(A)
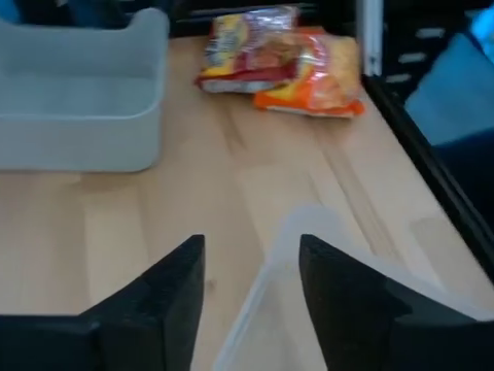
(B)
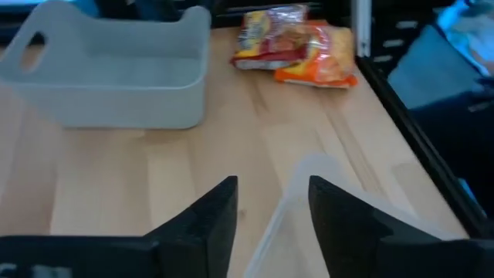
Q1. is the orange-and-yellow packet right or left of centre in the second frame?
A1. right

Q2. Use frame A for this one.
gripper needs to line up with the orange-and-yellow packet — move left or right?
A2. right

